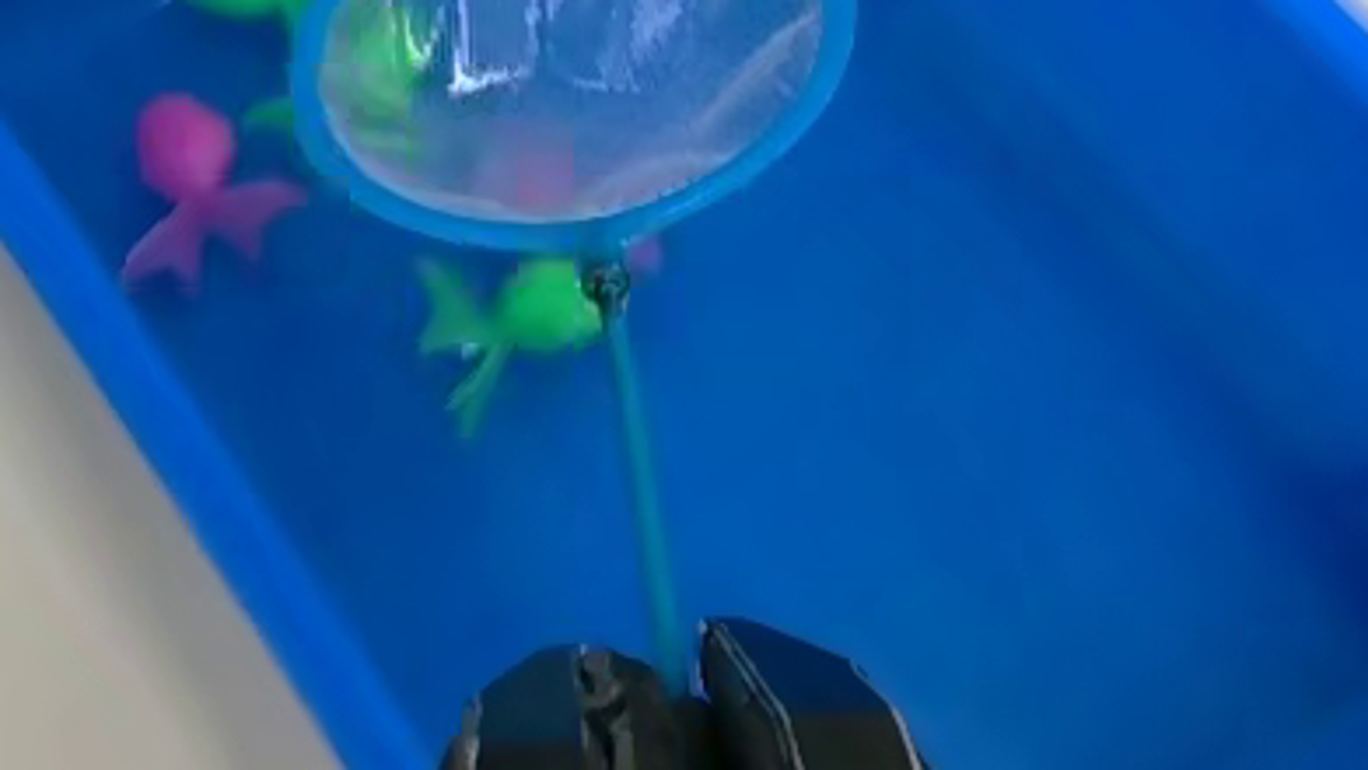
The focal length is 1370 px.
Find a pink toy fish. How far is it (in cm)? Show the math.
Location: (190, 145)
Edges: (156, 190), (302, 205)
Apparent span = √((302 − 156)² + (205 − 190)²) = 147 px
True span ≈ 2.6 cm
Distance = focal length × true span / apparent span = 1370 × 2.6 / 147 = 24.2 cm
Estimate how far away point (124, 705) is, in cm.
24.3
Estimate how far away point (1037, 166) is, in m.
0.251
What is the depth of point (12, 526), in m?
0.255
